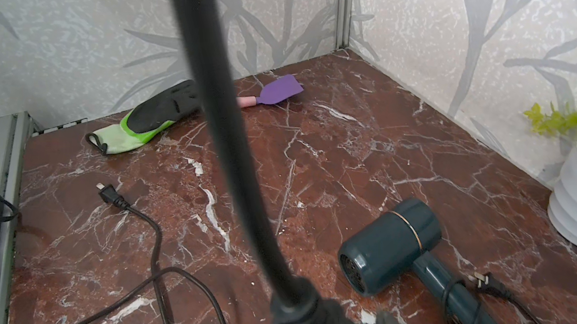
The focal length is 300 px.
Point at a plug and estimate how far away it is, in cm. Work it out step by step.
Position in the image: (111, 197)
Opposite edges: (98, 183), (124, 209)
Apparent size = sqrt((124 - 98)^2 + (209 - 183)^2) = 37 px
True size ≈ 5.1 cm
Depth = focal length * true size / apparent size = 300 * 5.1 / 37 = 41.4 cm
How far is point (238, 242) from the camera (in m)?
0.398
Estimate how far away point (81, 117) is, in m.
0.628
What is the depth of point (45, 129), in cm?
55.7
